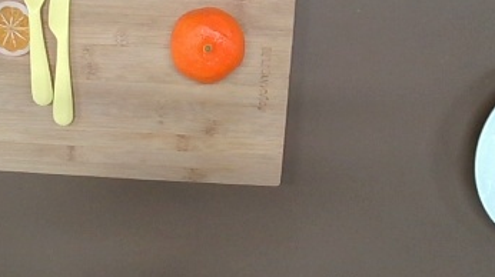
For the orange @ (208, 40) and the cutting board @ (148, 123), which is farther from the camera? the cutting board
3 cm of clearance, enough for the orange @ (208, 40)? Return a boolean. false
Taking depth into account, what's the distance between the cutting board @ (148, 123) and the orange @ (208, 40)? 13.3 cm
